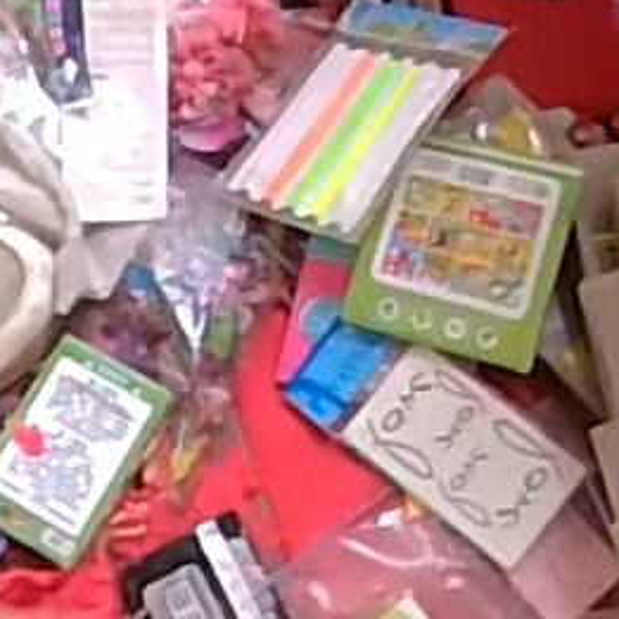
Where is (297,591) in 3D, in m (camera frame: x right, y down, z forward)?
(-0.005, 0.126, 0.608)

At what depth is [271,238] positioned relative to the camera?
65.1 centimetres

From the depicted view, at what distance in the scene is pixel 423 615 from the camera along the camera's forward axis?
601 millimetres

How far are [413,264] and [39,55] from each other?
0.681 ft

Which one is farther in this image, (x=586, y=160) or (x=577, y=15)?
(x=577, y=15)

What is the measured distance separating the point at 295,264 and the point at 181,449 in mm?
106

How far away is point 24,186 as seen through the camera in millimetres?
619

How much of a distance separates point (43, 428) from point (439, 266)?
0.639 feet

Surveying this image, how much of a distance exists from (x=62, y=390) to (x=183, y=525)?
0.273 ft

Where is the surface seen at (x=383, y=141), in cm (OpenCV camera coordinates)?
(3.4, -7.7, 61.3)

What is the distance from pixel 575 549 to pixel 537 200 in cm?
16.1

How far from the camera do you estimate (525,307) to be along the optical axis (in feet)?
1.980

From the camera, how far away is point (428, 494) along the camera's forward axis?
0.619m

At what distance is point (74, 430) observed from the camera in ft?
2.001

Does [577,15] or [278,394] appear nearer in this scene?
[278,394]

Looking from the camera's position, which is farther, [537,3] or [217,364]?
[537,3]

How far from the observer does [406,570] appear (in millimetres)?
612

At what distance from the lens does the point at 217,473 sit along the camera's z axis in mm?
631

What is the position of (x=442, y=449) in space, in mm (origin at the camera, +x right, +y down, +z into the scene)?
(61, 64, 618)

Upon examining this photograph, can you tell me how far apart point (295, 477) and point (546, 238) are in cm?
16.0

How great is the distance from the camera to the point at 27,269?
2.029 ft
